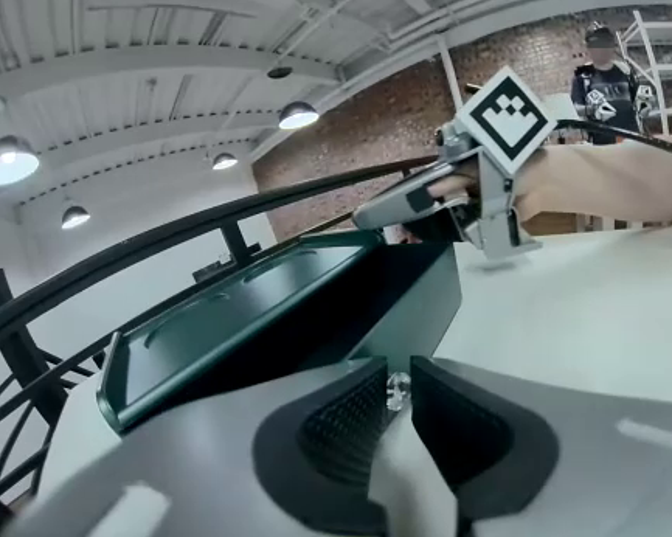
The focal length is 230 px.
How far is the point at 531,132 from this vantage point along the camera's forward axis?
4.75 inches

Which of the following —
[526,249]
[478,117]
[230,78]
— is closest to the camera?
[478,117]

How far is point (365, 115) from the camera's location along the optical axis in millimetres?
3265

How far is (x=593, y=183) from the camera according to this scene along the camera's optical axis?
12.8 cm

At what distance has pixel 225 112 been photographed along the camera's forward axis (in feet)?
12.58

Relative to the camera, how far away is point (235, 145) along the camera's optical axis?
5.25 metres

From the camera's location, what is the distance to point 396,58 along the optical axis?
2.37 metres

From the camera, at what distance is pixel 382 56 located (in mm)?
2563

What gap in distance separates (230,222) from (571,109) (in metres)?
1.65

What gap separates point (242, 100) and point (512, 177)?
4620 millimetres

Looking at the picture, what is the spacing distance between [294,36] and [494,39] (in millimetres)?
2507

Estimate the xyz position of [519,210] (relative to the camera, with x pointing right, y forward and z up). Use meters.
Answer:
(0.168, 0.169, 0.052)

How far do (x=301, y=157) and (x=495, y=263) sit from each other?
4908mm

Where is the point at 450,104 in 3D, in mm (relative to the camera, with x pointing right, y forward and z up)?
(1410, 2366, 2167)

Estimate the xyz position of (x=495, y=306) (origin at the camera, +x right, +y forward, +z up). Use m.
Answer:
(0.141, 0.178, -0.038)

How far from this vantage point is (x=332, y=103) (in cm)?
349.5

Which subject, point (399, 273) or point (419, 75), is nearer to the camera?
point (399, 273)

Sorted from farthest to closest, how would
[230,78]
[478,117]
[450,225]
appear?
[230,78]
[450,225]
[478,117]

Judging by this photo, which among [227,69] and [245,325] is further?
[227,69]

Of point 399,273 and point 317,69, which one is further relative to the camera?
point 317,69

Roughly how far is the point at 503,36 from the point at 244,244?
11.431 ft

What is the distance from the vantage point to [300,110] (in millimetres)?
2517

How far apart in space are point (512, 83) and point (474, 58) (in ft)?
10.90
